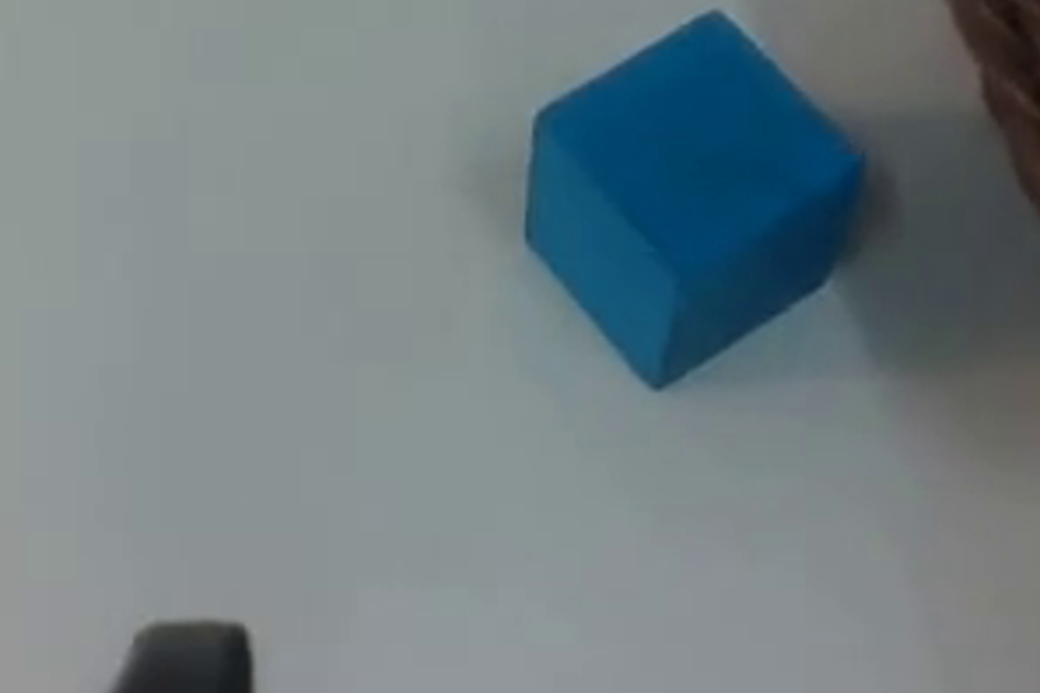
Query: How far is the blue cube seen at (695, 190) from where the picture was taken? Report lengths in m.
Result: Roughly 0.429 meters from the viewpoint.
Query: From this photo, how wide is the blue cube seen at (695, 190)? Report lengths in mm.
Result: Something like 64 millimeters.
